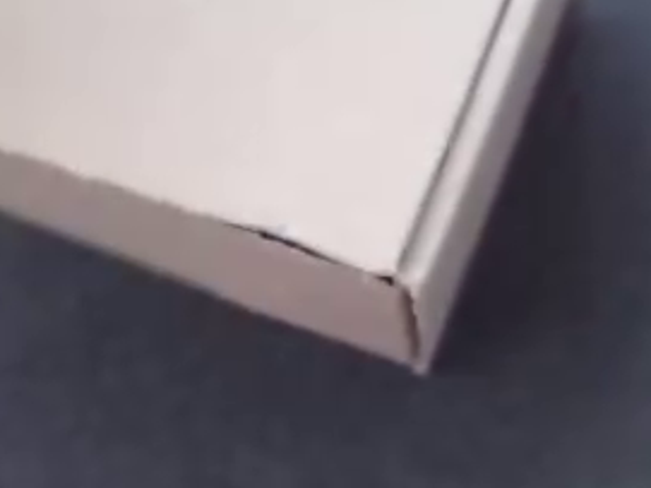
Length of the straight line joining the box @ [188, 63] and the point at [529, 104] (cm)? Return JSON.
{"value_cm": 12.5}
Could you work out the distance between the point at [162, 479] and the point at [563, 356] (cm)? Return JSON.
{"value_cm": 11.4}
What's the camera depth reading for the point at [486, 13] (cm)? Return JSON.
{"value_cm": 28.3}
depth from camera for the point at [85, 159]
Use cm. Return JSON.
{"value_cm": 28.5}
